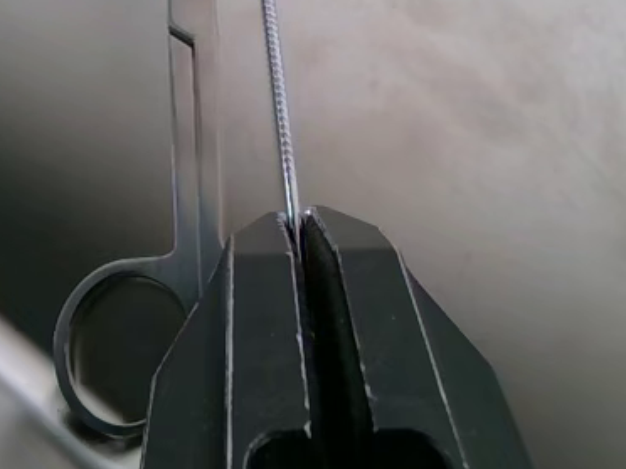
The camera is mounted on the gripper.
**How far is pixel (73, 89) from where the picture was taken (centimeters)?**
11.5

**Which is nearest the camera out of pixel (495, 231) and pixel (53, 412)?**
pixel (53, 412)

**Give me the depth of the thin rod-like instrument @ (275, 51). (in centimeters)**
12.6

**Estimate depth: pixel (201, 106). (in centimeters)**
11.7

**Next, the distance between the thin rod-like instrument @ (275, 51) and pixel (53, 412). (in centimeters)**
7.6

